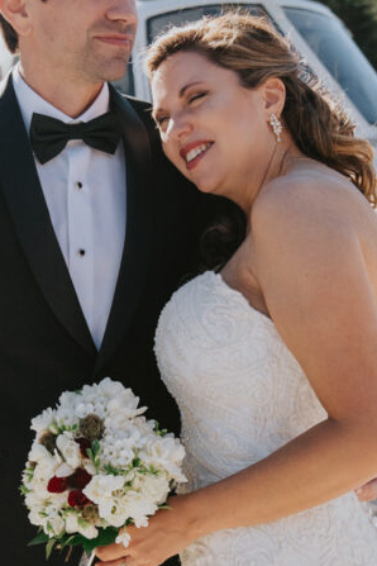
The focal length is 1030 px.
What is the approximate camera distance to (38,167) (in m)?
2.09

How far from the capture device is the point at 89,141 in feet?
6.86

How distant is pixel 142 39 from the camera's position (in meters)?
6.71

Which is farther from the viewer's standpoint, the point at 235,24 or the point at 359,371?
the point at 235,24

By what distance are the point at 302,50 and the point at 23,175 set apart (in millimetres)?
5214

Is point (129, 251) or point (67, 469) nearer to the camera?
point (67, 469)

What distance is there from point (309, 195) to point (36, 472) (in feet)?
2.16

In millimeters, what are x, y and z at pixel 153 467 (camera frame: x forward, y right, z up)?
(1678, -57, -300)

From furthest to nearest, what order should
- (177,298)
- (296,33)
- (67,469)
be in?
(296,33) > (177,298) > (67,469)

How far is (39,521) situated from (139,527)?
0.56 feet

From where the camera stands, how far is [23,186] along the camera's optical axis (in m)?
2.01

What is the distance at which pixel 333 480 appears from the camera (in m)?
1.72

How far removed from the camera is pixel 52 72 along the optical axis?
2160mm

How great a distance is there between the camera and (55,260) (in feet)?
6.47

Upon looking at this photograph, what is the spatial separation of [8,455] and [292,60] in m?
0.97

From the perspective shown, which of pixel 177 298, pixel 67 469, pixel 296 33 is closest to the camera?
pixel 67 469

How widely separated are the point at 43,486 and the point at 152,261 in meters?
0.56

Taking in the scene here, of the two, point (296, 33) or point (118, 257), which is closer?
point (118, 257)

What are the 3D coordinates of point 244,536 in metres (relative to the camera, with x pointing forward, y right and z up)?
(1.92, 0.10, -0.47)

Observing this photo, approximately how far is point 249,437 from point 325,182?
49 centimetres

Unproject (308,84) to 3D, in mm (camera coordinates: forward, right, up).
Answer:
(2115, 243, 405)

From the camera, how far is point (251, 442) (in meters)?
1.92

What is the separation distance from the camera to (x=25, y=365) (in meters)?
2.00
